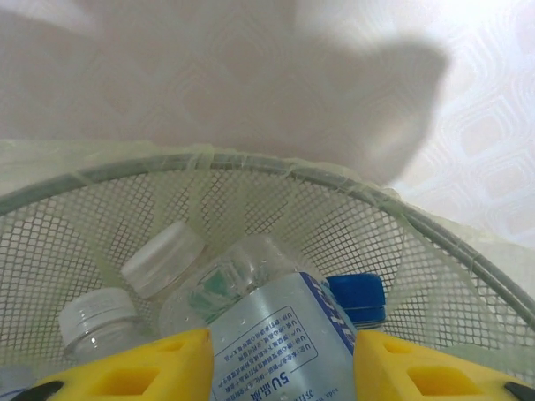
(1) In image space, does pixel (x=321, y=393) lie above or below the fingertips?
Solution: Pixel (x=321, y=393) appears below the fingertips in the picture.
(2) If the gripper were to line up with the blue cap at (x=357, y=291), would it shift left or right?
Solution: Right.
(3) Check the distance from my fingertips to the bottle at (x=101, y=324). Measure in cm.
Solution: Something like 9.0 centimeters.
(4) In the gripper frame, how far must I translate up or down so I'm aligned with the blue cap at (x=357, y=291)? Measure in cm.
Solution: Move 2.8 centimeters down.
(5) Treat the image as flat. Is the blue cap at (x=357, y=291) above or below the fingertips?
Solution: The blue cap at (x=357, y=291) appears above the fingertips in the image.
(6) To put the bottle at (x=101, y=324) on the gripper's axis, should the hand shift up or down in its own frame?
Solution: Move the gripper down.
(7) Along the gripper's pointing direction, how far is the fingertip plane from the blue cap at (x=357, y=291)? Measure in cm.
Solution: 6.2 centimeters.
